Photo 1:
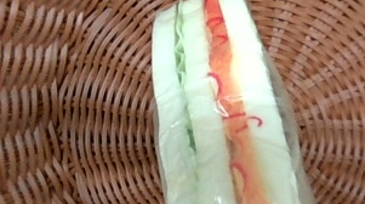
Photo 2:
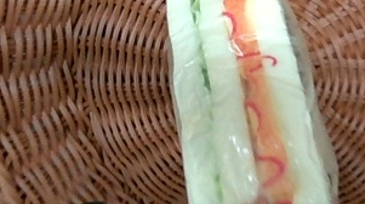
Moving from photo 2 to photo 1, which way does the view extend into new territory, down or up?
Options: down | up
up
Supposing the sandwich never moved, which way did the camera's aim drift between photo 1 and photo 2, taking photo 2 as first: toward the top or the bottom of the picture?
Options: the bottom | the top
the top
